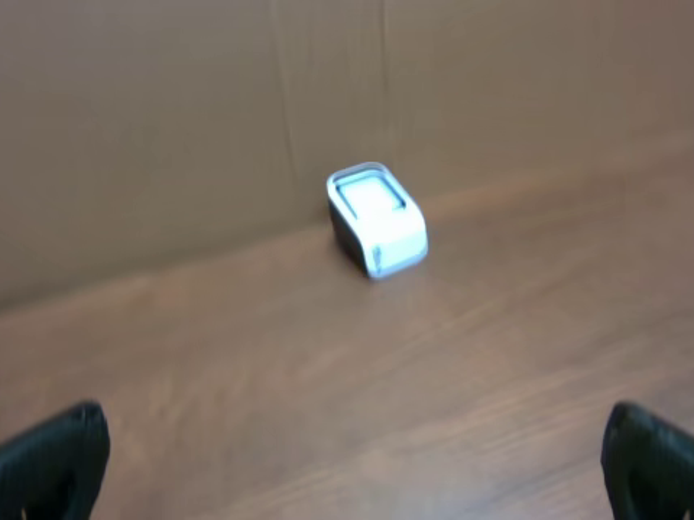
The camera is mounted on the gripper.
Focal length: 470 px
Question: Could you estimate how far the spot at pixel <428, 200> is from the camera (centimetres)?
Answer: 73.3 centimetres

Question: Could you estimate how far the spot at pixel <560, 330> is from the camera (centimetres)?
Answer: 48.2 centimetres

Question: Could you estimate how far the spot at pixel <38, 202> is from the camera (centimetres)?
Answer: 57.3 centimetres

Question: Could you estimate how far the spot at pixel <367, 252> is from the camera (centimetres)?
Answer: 55.9 centimetres

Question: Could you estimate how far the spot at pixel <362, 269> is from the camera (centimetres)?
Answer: 60.2 centimetres

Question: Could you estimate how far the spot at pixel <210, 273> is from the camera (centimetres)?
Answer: 62.8 centimetres

